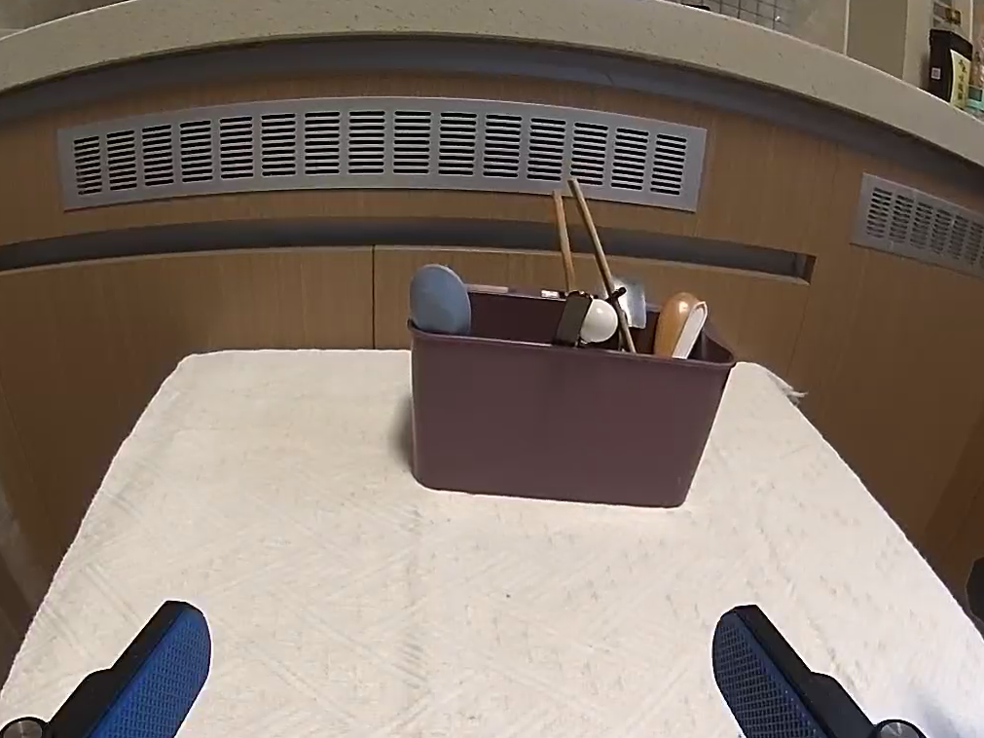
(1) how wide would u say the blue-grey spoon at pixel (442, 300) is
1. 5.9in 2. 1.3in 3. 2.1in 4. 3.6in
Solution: 2
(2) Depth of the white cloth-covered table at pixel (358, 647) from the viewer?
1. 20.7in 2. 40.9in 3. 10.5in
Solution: 3
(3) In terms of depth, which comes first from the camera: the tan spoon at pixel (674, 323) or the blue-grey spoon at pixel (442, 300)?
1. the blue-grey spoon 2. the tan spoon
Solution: 1
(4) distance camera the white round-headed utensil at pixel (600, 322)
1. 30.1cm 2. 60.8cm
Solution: 1
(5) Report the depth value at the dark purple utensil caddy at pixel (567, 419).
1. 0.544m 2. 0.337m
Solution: 2
